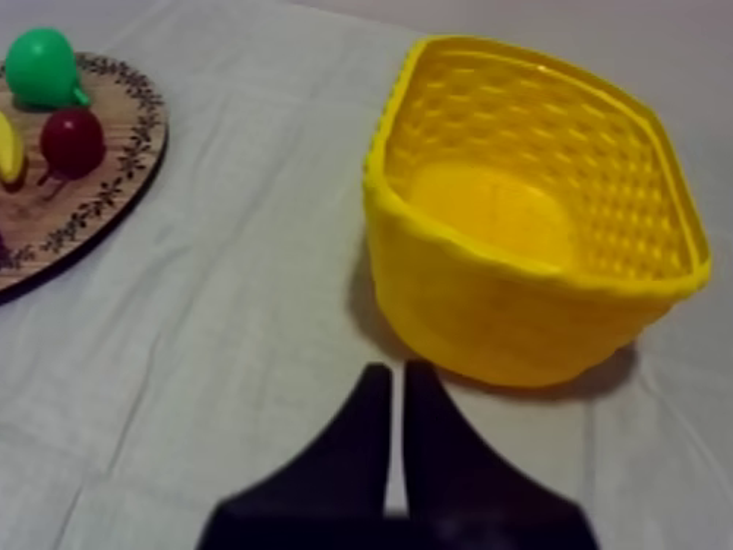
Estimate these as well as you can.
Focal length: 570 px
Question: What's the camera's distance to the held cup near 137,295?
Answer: I can't see the held cup here.

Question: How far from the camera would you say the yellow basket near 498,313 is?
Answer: 0.246 m.

